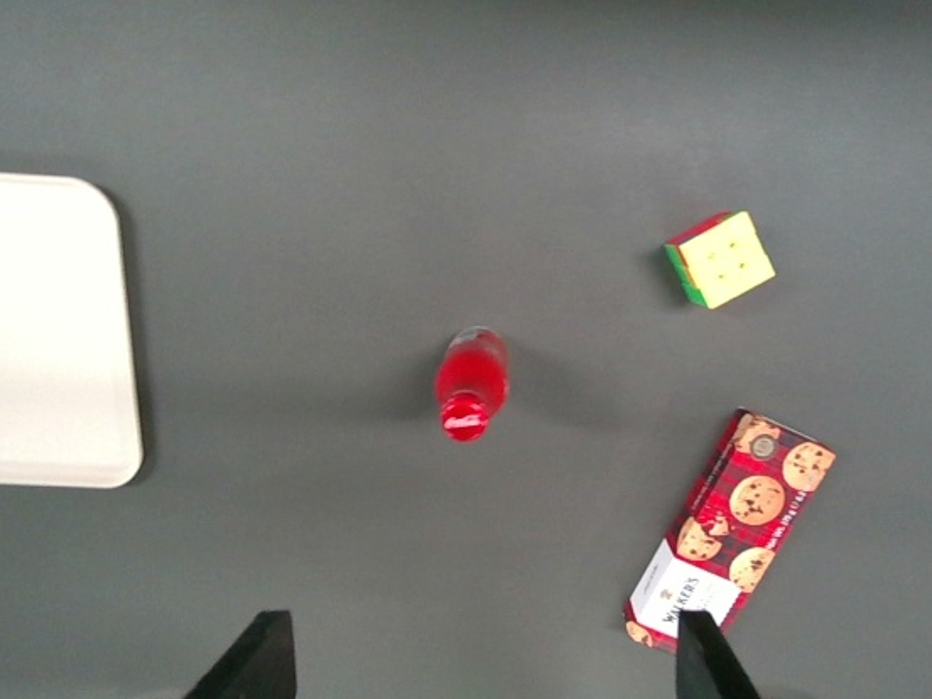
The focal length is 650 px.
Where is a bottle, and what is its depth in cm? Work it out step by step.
Location: (471, 377)
Opposite edges: (440, 370), (504, 399)
Span in pixels = sqrt((504 - 440)^2 + (399 - 370)^2) = 70 px
Actual span ≈ 5.1 cm
Depth = focal length * actual span / span in pixels = 650 * 5.1 / 70 = 47.4 cm
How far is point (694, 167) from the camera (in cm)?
53.4
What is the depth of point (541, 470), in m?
0.604
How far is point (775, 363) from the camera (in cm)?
58.1
